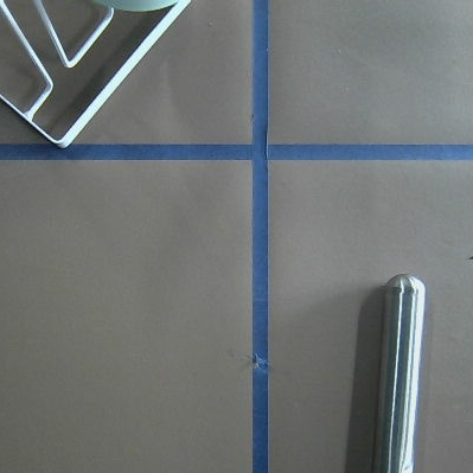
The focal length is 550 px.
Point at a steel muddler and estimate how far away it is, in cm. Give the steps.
Position in the image: (394, 427)
Endpoints: (377, 421), (416, 424)
Size in the image = sqrt((416 - 377)^2 + (424 - 421)^2) = 39 px
Actual size: about 2.3 cm
Depth = focal length * actual size / size in the image = 550 * 2.3 / 39 = 32.4 cm
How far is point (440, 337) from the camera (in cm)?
35.2
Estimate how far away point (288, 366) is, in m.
0.349
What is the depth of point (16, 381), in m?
0.344
